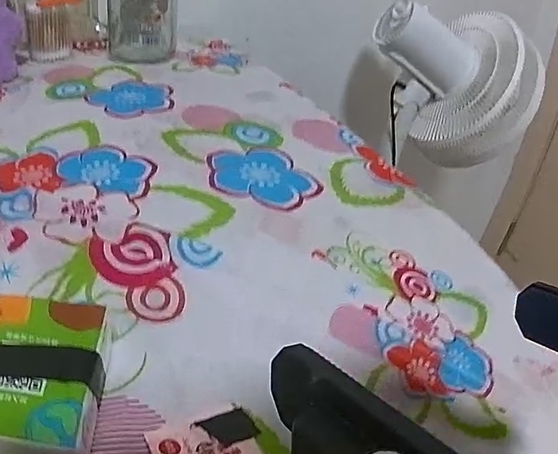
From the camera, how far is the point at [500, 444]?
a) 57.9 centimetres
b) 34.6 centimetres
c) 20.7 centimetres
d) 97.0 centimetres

c)

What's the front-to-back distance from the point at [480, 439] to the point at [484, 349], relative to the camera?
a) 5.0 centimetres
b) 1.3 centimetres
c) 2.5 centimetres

a)

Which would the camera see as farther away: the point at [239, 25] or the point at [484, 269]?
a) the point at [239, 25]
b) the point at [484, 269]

a)

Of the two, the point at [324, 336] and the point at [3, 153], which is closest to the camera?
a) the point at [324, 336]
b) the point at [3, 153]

a)

